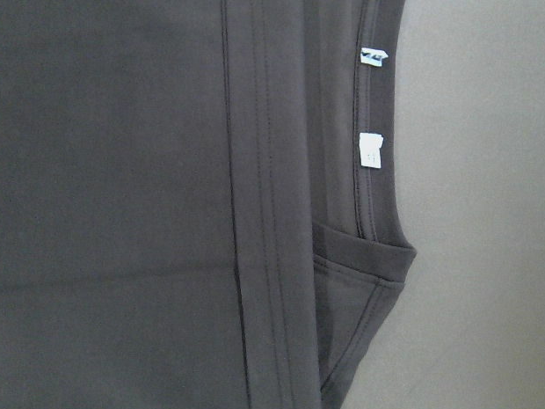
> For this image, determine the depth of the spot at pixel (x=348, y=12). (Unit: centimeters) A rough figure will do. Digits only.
23
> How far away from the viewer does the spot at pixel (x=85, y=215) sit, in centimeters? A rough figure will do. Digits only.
20
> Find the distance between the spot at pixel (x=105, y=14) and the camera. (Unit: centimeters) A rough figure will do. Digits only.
21
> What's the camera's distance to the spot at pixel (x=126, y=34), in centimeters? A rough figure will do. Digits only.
21
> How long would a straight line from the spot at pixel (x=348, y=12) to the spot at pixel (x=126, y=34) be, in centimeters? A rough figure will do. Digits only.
12
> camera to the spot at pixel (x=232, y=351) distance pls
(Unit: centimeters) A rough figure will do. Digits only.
21
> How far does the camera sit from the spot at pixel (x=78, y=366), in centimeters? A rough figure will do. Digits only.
20
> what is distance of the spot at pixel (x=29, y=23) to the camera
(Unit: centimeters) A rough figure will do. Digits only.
21
